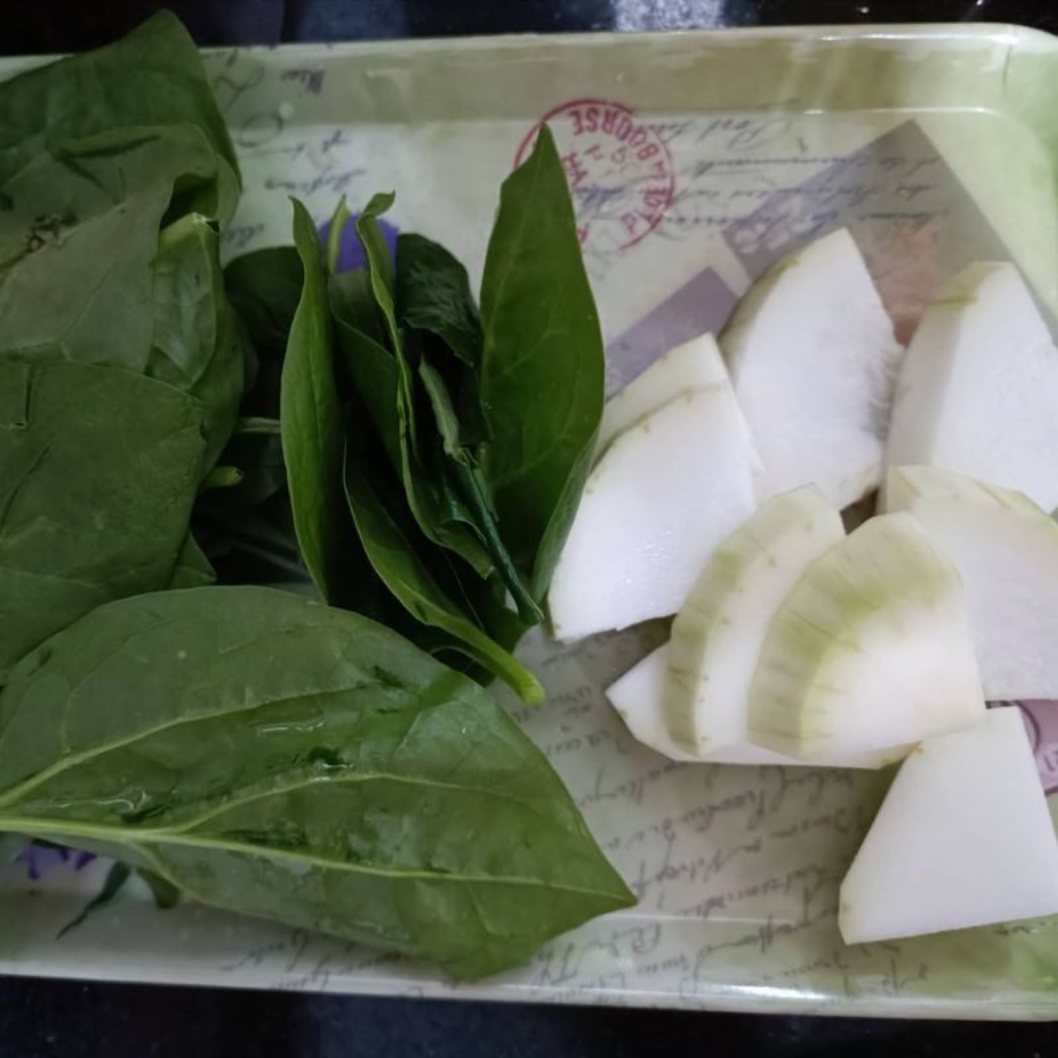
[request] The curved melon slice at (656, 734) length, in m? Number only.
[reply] 0.063
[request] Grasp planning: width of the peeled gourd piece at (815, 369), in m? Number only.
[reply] 0.037
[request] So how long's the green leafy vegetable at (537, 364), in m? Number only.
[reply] 0.095
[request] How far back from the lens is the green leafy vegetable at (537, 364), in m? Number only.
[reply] 0.350
